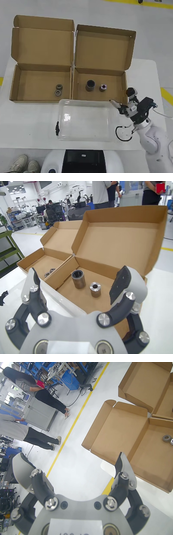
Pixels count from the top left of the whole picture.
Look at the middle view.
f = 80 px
Give me the depth of pixel (116, 236). [metres] Just the number. 0.35
Give me the depth of the potted plant at (2, 219). [metres] Just the number. 3.83
Give me the depth of pixel (2, 271). [metres] Just the number. 1.34
